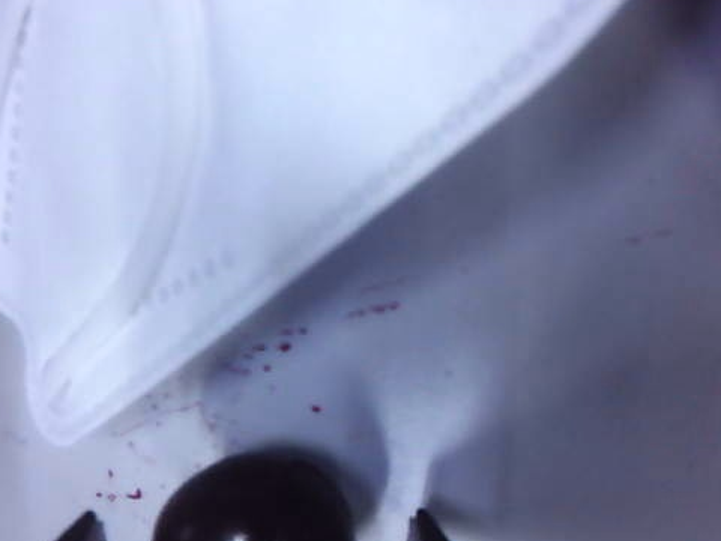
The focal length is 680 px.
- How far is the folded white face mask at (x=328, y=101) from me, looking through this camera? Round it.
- ~7 centimetres
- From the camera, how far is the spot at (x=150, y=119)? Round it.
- ~9 centimetres
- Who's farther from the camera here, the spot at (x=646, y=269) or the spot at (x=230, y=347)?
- the spot at (x=230, y=347)
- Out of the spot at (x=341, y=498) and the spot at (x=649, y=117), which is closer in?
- the spot at (x=649, y=117)
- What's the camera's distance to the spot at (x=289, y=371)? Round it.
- ~11 centimetres
